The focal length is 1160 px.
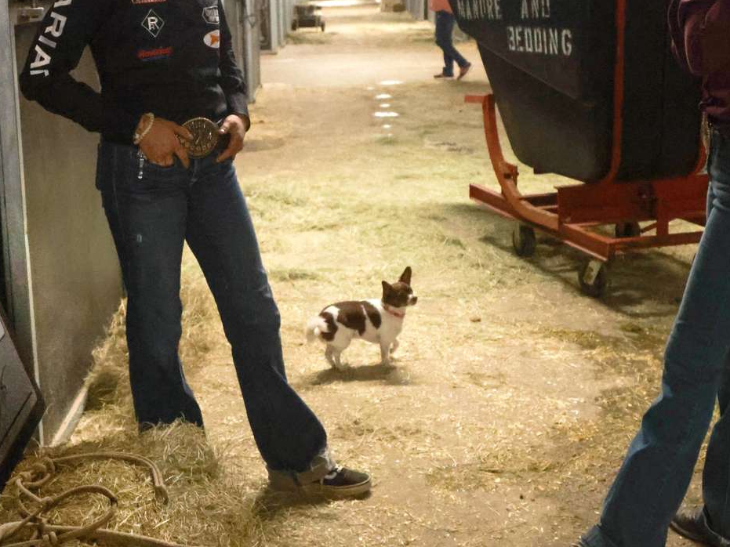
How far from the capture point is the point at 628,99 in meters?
5.11

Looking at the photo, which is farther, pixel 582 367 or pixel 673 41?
pixel 582 367

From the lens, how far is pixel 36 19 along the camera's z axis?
3.37 meters

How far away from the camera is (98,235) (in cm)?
448

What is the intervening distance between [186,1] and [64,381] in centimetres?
144

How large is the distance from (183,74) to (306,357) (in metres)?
1.94

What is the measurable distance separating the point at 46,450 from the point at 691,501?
5.84 feet

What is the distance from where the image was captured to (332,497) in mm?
3298

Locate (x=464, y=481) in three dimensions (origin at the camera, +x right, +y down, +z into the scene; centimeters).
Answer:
(29, 61, 345)

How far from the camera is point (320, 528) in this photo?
10.3ft

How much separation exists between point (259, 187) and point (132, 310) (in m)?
4.86

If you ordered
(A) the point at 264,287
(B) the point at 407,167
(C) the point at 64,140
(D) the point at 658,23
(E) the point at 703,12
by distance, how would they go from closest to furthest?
(E) the point at 703,12, (A) the point at 264,287, (C) the point at 64,140, (D) the point at 658,23, (B) the point at 407,167

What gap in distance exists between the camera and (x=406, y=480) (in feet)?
11.3

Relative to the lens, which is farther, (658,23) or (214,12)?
(658,23)

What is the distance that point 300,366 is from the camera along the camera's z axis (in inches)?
176

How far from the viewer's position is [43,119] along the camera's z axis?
3575mm

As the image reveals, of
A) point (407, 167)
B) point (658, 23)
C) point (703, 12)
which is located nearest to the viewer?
point (703, 12)

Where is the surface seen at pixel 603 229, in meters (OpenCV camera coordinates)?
(1.29, -0.24, 6.27)

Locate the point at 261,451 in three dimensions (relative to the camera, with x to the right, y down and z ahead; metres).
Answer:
(-0.29, 0.50, 3.26)

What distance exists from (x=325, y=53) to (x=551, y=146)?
14.7 metres

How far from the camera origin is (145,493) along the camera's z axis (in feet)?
8.57

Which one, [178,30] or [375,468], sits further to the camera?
[375,468]

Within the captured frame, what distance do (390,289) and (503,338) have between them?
25.6 inches
